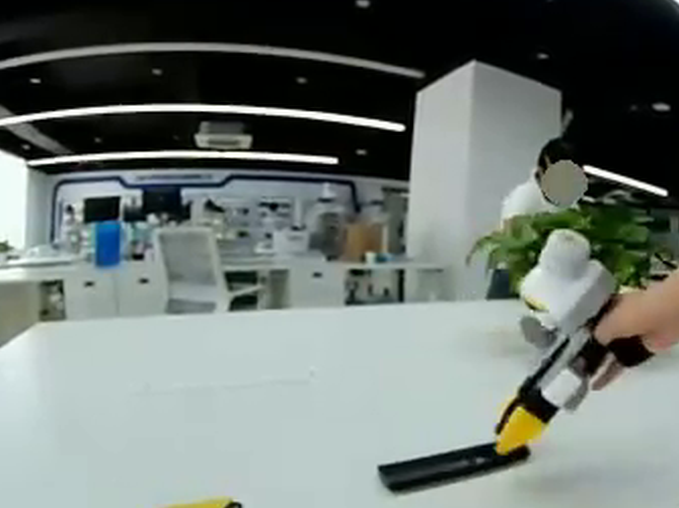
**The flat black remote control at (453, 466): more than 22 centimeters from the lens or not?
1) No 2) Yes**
2

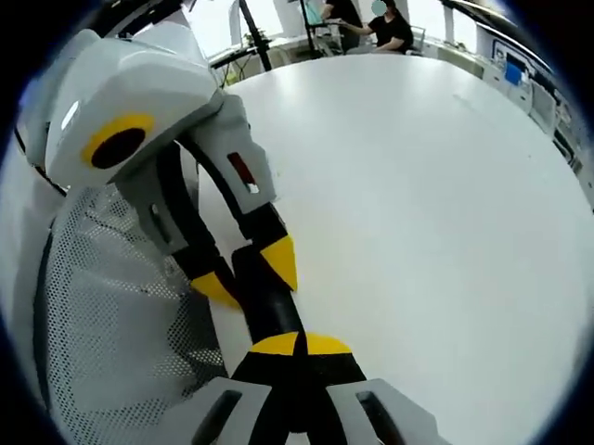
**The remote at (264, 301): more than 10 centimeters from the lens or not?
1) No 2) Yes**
2

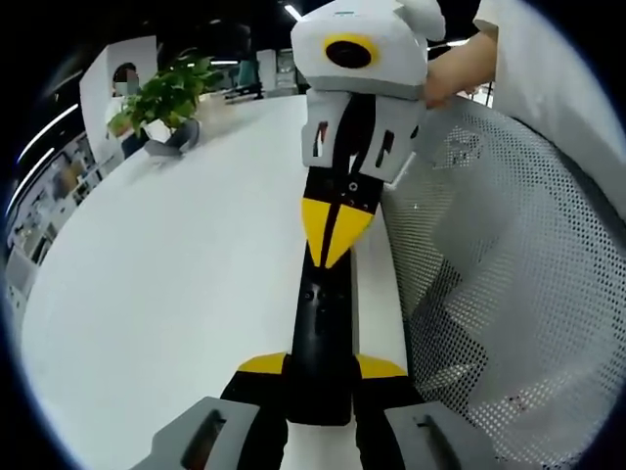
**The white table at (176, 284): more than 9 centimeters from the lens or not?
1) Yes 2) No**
1

